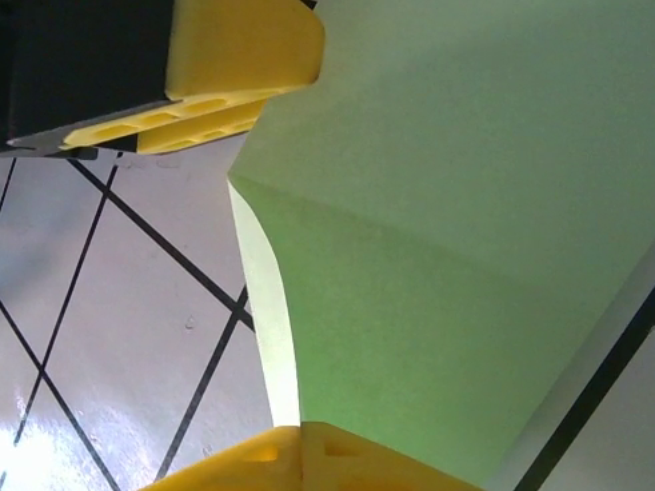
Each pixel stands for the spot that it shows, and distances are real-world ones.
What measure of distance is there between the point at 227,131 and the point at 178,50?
66mm

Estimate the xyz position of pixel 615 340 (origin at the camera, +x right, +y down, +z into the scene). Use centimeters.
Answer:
(6.1, 2.0, 11.6)

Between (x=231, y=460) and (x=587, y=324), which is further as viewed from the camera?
(x=587, y=324)

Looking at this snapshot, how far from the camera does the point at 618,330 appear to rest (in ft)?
0.38

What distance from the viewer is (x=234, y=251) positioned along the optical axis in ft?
0.60

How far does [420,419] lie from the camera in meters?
0.13

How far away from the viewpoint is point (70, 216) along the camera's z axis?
0.25 m

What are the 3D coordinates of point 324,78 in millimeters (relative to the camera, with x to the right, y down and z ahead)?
(-1, -42, 135)

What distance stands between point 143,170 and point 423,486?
18.6 cm

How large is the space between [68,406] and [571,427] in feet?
0.70

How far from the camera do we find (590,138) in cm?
12.1

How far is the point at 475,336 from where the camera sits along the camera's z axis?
0.13 m

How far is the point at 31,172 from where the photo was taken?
0.28m

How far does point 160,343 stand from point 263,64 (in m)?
0.13

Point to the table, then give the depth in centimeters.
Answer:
(23, 468), 25.8 centimeters

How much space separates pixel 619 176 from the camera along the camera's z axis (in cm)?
11.8

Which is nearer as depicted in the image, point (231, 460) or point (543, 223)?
point (231, 460)

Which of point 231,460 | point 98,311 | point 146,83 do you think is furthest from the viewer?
point 98,311
